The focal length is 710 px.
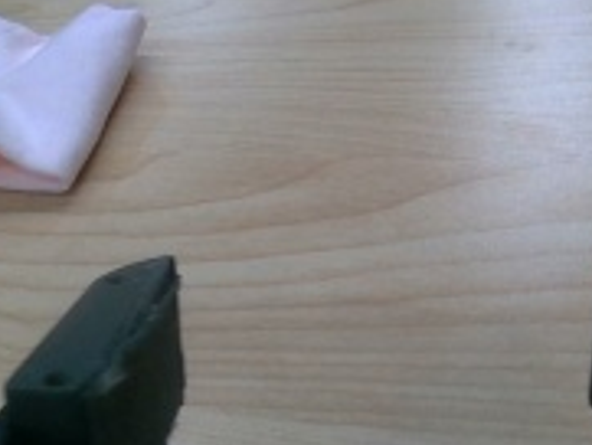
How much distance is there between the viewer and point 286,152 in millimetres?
212

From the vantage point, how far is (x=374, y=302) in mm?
165

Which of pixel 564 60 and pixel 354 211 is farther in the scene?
pixel 564 60

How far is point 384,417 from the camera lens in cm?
14.2

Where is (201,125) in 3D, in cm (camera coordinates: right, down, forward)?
(-2.9, -3.0, 22.8)

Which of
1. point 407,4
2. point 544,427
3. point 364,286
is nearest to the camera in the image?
point 544,427

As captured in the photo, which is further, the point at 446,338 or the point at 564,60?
the point at 564,60

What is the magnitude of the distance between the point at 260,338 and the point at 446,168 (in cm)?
7.3

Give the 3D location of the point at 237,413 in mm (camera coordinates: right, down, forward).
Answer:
(-12, 41, 149)

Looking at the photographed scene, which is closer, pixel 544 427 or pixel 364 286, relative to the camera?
pixel 544 427

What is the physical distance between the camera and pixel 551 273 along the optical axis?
0.163 metres

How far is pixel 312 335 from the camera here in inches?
6.32

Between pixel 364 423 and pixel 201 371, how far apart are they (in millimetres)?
39

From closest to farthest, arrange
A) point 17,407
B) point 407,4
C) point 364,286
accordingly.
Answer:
1. point 17,407
2. point 364,286
3. point 407,4

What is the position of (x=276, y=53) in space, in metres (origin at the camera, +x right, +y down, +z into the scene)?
(-0.006, -0.058, 0.253)

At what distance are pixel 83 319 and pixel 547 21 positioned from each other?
210mm

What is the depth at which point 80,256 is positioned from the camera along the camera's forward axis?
192 millimetres

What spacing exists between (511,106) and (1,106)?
0.492 ft

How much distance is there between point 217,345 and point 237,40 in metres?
0.138

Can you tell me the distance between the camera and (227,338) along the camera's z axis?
6.45 inches

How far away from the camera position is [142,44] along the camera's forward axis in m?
0.273

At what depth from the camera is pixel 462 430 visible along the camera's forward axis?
0.450 ft

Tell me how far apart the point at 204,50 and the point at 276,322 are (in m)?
0.131
